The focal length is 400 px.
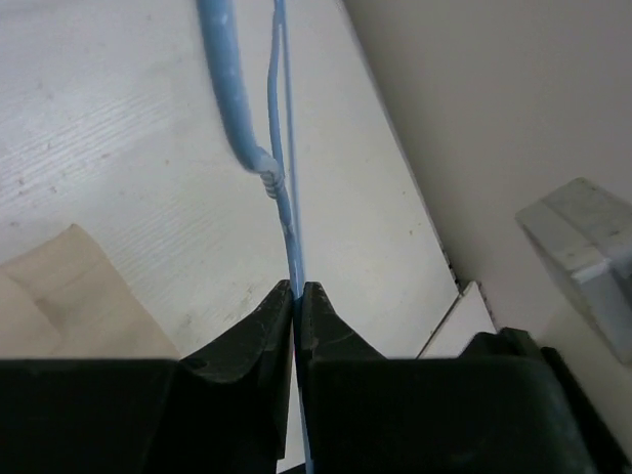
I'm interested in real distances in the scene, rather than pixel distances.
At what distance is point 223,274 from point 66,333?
0.408 ft

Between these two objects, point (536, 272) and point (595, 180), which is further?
point (536, 272)

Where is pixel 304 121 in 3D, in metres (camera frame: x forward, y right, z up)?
(0.417, -0.012, 0.119)

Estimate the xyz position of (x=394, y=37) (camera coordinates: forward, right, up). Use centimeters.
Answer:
(49.9, 9.8, 24.8)

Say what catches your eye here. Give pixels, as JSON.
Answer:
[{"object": "hanger", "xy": [270, 180]}]

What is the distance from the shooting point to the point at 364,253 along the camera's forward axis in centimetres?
46.5

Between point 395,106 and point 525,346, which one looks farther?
point 395,106

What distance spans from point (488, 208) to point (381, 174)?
172 millimetres

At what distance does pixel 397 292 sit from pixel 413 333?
0.063 m

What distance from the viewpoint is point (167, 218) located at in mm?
322

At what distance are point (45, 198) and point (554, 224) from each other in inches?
11.68

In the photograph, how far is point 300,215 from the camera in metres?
0.408

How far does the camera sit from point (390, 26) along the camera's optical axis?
1.621 feet

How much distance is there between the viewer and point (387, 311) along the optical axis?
48.7cm

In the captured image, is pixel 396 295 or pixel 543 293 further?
pixel 543 293

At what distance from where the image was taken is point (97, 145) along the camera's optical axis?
0.958 feet

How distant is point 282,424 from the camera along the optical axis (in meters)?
0.094

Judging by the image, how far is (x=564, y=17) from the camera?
15.01 inches
